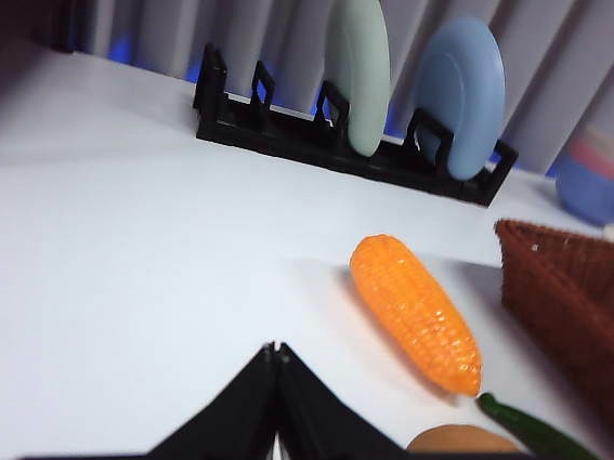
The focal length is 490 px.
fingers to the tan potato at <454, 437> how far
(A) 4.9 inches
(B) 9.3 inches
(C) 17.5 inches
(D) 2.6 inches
(A) 4.9 inches

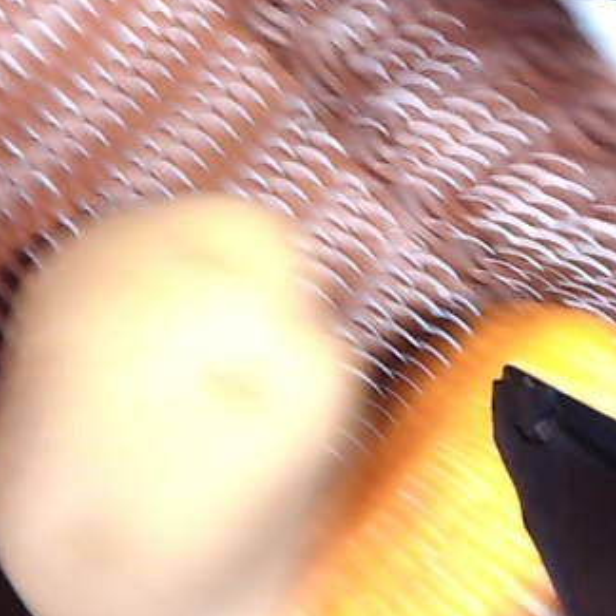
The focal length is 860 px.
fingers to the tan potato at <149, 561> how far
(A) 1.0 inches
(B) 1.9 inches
(B) 1.9 inches

